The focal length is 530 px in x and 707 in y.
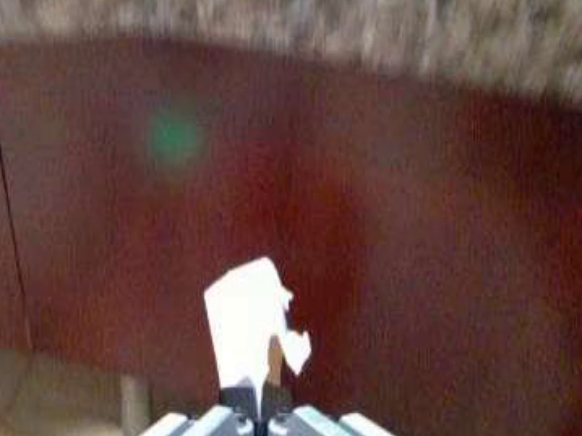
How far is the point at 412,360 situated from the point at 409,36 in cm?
32.4

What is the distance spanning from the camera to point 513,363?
62.5cm

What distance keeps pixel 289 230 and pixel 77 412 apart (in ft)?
1.80

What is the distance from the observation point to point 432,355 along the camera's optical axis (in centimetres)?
63.1

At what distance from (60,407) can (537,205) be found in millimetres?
775

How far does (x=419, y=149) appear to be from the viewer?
1.698 feet

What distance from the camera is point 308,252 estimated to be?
57.6 cm

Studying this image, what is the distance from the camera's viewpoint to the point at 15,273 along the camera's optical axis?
634 mm

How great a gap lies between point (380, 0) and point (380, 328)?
307mm

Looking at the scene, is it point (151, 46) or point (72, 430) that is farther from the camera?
point (72, 430)

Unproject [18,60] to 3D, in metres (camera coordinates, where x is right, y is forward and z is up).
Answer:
(-0.273, 0.503, 0.119)

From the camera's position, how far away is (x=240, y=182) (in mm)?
548

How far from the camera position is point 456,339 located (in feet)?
2.03

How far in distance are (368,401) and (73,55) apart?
0.46 meters

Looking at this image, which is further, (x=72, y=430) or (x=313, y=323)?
(x=72, y=430)

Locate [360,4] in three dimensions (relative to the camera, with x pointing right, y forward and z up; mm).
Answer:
(50, 405, 119)

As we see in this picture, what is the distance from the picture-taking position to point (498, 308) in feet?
1.94

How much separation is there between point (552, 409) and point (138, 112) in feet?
1.74

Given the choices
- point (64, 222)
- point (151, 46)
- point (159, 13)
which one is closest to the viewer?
point (159, 13)

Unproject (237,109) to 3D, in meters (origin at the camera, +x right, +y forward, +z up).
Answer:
(-0.053, 0.512, 0.078)

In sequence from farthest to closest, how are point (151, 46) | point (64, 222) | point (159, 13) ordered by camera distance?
1. point (64, 222)
2. point (151, 46)
3. point (159, 13)

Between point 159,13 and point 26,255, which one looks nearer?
point 159,13

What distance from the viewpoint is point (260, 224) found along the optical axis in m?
0.57
